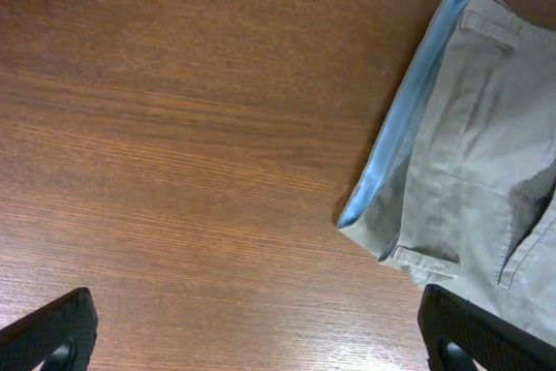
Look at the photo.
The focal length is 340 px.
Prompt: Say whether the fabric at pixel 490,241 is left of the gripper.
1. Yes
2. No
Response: 2

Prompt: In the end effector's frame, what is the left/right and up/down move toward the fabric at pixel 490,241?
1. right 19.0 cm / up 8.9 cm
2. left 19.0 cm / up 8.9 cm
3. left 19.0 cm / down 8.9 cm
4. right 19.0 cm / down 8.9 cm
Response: 4

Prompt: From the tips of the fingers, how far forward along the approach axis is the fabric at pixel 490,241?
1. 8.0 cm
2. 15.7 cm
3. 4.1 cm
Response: 2

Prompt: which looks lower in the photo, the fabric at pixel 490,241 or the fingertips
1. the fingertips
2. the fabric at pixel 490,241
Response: 1

